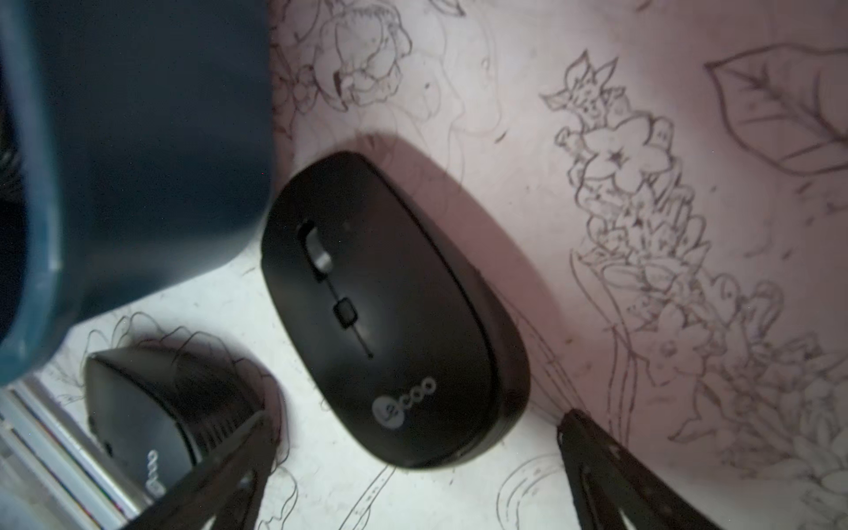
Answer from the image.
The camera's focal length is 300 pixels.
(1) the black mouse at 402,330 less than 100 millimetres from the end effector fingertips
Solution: yes
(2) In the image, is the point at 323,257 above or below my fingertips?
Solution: above
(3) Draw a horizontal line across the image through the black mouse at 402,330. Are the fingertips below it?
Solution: yes
